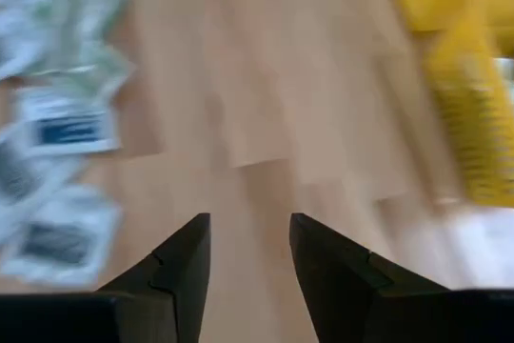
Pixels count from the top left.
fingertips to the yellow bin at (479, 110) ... 21.3 centimeters
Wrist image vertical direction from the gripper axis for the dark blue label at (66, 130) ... up
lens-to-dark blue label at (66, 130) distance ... 18.4 centimeters
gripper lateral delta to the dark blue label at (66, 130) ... left 10.7 centimeters
